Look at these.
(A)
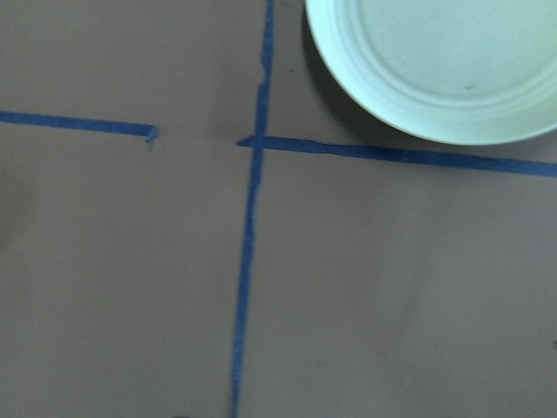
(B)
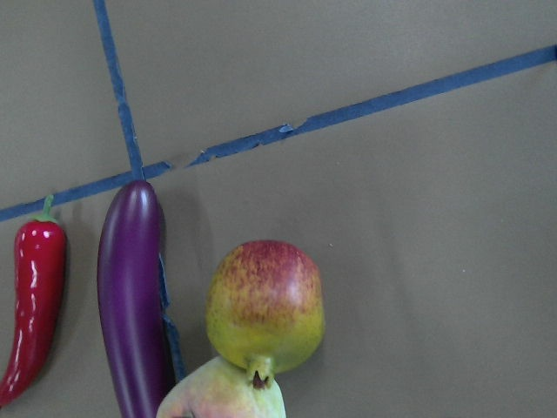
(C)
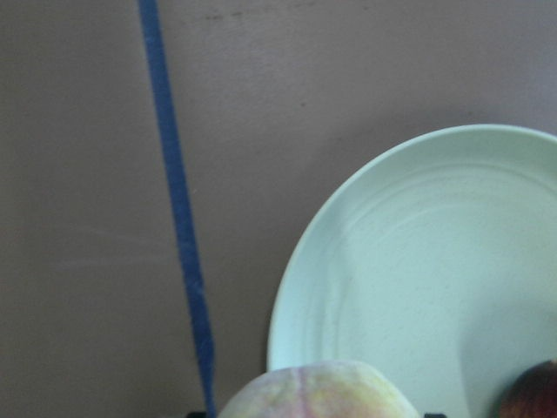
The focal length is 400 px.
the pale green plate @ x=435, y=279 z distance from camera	223 millimetres
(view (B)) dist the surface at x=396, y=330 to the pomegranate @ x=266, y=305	109 millimetres
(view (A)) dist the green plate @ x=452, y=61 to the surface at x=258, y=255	208 millimetres
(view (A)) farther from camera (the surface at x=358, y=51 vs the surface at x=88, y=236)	the surface at x=88, y=236
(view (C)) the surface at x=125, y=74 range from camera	224 millimetres
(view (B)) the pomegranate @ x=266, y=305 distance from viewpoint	222 millimetres
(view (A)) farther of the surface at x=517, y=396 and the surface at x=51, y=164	the surface at x=51, y=164
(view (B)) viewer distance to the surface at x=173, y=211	313 millimetres
